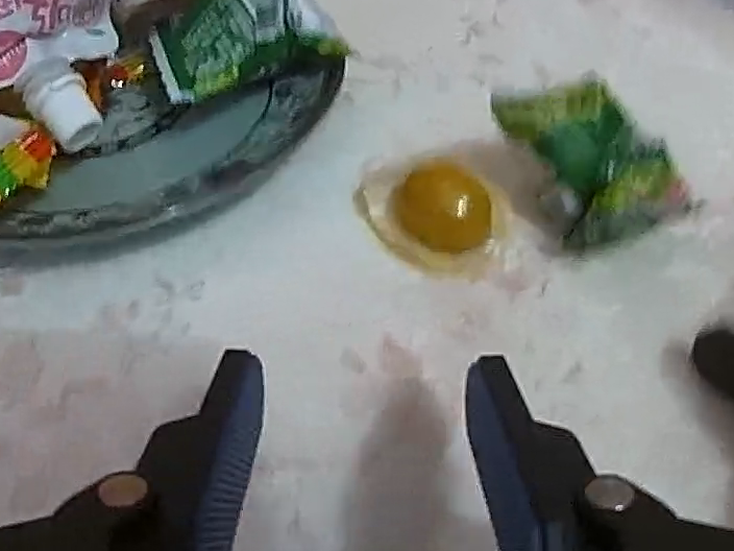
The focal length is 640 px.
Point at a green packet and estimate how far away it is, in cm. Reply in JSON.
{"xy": [619, 182], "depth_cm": 16.4}
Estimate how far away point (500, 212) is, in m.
0.191
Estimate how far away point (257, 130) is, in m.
0.202
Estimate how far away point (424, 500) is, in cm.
12.5
